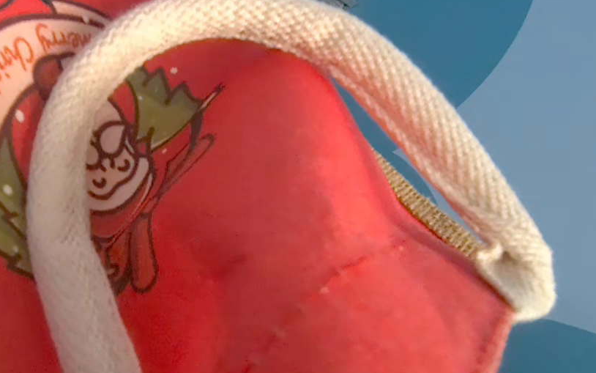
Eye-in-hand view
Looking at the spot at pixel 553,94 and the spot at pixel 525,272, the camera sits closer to the spot at pixel 525,272.
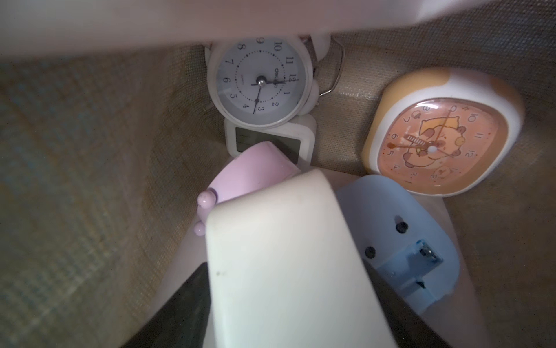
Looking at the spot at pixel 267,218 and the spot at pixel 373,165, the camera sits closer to the spot at pixel 267,218.
